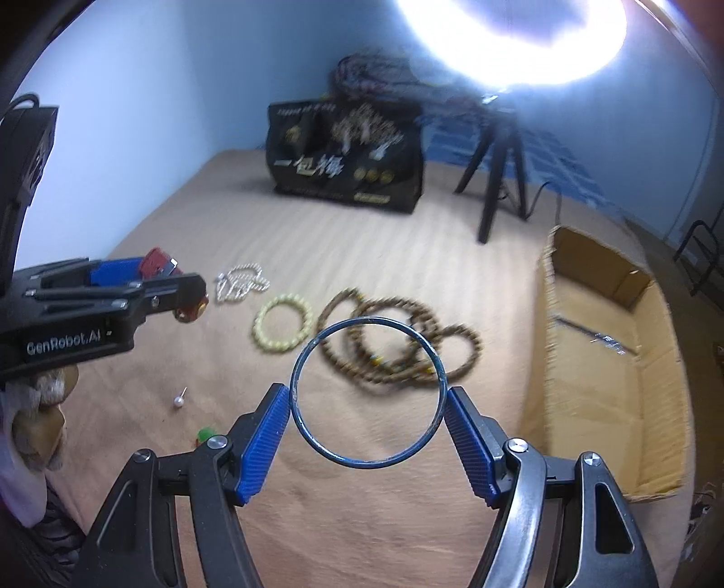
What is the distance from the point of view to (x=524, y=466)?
0.199ft

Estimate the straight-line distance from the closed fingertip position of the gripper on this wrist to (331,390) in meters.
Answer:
0.086

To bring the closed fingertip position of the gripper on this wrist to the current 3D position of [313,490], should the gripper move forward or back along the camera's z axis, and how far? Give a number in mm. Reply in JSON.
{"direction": "forward", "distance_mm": 33}

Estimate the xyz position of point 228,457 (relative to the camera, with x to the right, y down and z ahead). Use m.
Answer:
(-0.040, 0.042, 0.068)

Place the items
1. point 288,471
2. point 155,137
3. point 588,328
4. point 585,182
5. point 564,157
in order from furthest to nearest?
point 564,157
point 585,182
point 155,137
point 588,328
point 288,471

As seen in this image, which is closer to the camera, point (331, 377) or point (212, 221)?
point (331, 377)

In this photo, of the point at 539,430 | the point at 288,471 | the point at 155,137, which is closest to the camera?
the point at 539,430

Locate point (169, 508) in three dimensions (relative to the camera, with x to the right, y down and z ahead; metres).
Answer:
(-0.058, 0.058, 0.052)

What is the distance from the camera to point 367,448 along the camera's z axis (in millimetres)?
181

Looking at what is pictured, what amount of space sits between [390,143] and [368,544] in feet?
1.328

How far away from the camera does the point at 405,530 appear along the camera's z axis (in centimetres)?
14.3

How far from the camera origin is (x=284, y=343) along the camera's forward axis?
0.232 metres

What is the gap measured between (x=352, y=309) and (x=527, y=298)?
0.607 feet

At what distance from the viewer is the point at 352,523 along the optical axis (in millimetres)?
147

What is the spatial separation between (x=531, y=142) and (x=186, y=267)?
43.40 inches

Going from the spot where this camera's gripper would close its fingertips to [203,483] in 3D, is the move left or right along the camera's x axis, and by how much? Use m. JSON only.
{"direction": "left", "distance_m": 0.043}

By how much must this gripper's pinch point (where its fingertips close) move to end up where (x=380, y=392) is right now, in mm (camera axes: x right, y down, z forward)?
(11, 22, 77)

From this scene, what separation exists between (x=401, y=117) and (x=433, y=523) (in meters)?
0.405

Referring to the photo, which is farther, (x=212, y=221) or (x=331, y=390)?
(x=212, y=221)

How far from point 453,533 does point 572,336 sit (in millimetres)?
211

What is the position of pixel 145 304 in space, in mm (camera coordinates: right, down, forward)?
(-101, -5, 100)

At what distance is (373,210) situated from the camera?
0.363m

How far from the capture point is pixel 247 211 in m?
0.377

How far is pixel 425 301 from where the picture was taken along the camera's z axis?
0.262m

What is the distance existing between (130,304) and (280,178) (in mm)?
368

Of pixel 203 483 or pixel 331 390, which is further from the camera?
pixel 331 390

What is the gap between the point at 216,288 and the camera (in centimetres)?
28.0
